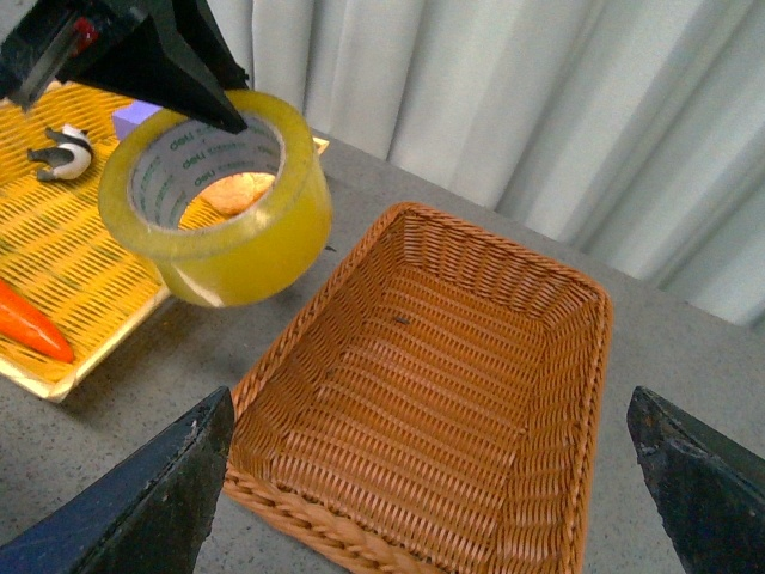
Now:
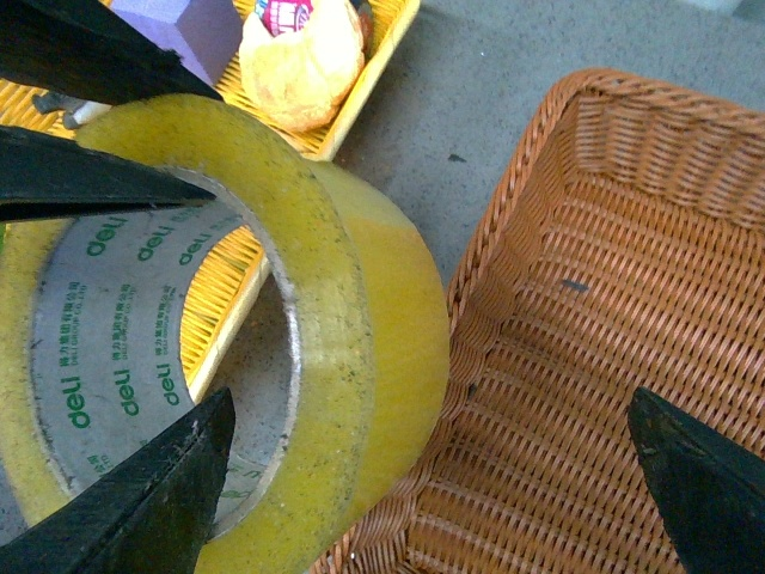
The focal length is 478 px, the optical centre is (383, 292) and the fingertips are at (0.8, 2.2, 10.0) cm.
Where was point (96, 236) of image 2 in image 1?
[178, 139]
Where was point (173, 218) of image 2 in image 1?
[210, 150]
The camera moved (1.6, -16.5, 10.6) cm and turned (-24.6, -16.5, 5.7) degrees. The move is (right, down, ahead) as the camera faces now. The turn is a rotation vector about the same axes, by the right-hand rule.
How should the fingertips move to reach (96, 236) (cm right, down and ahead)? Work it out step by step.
Match in image 1: (178, 139)
Lens distortion: small
Corrected for the turn = (178, 139) rotated by (24.6, 16.5, -5.7) degrees = (270, -92)
Parallax in y = -92 - 236 = -328 px
Pixels from centre = -92 - 292 = -384 px
Depth = (focal length × move down - pixels from centre × move ahead) / parallax = (478 × (-16.5) - (-384) × 10.6) / (-328) = (-7887 - (-4070.4)) / (-328) = -3816.6 / (-328) = 11.6 cm
Right of the camera = (x - centre x) × depth / focal length = (96 - 383) × 11.6 / 478 = -7.0 cm
Down from the camera = (y - centre y) × depth / focal length = (236 - 292) × 11.6 / 478 = -1.4 cm
From the fingertips = (right, down, depth) - fingertips = (-7.0, -1.4, 11.6) - (0.8, 2.2, 10.0) = (-7.8, -3.6, 1.6) cm
Between the fingers? no
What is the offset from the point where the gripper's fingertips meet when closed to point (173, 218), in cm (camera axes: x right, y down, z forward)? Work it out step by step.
Match in image 1: (210, 150)
Lens distortion: small
Corrected for the turn = (210, 150) rotated by (24.6, 16.5, -5.7) degrees = (306, -87)
Parallax in y = -87 - 218 = -305 px
Pixels from centre = -87 - 292 = -379 px
Depth = (focal length × move down - pixels from centre × move ahead) / parallax = (478 × (-16.5) - (-379) × 10.6) / (-305) = (-7887 - (-4017.4)) / (-305) = -3869.6 / (-305) = 12.7 cm
Right of the camera = (x - centre x) × depth / focal length = (173 - 383) × 12.7 / 478 = -5.6 cm
Down from the camera = (y - centre y) × depth / focal length = (218 - 292) × 12.7 / 478 = -2.0 cm
From the fingertips = (right, down, depth) - fingertips = (-5.6, -2.0, 12.7) - (0.8, 2.2, 10.0) = (-6.4, -4.2, 2.7) cm
Between the fingers? no
